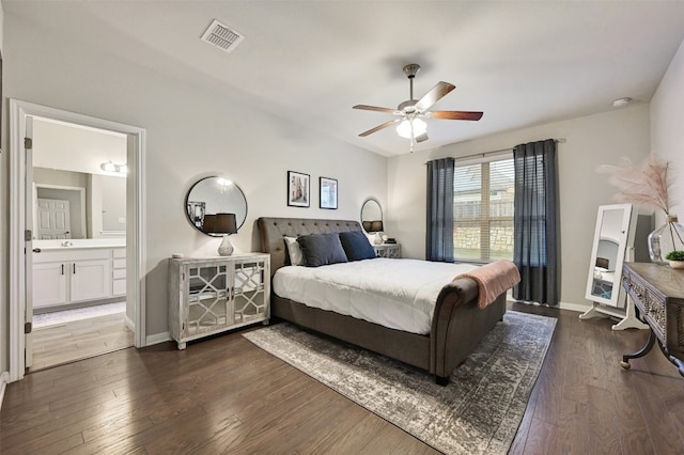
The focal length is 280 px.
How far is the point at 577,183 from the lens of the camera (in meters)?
3.93

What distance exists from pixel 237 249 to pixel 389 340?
219 centimetres

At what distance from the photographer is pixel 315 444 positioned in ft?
4.90

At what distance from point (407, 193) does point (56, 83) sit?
5.03 m

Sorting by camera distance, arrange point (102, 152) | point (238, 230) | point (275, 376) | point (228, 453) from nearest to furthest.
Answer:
point (228, 453), point (275, 376), point (238, 230), point (102, 152)

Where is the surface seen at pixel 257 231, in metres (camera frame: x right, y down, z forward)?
(-1.12, 0.05, 3.72)

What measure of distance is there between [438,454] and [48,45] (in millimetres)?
3976

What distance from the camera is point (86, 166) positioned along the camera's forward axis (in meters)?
4.36

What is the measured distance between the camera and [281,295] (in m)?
3.32

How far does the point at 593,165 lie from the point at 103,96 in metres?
5.73

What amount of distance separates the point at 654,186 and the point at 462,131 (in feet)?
8.51

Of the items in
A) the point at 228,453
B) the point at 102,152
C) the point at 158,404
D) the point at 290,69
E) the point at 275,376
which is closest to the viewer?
the point at 228,453

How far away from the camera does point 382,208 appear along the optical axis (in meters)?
5.88

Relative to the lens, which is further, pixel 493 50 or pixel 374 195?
pixel 374 195

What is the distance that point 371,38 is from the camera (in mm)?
2291

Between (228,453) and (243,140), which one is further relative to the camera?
(243,140)

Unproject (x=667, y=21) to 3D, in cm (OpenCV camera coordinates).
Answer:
(242, -153, 209)

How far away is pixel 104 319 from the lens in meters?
3.48

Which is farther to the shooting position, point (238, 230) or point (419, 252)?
point (419, 252)

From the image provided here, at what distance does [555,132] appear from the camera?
4066 mm

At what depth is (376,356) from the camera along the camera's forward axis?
2518 mm

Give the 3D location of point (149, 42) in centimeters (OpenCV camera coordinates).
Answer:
(-163, -157, 237)

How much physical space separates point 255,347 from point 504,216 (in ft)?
13.7
